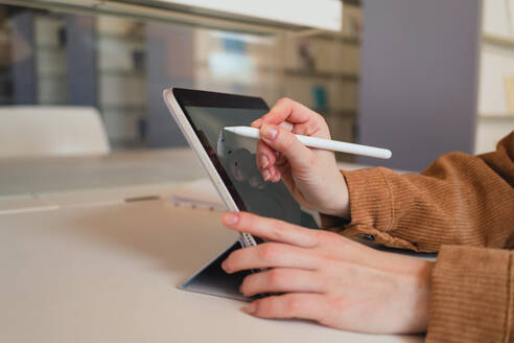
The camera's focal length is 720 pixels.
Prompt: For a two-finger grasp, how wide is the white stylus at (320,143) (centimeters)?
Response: 0.8 cm.

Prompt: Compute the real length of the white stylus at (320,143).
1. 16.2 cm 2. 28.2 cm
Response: 1

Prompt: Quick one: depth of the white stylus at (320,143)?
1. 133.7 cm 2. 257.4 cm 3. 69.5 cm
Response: 3

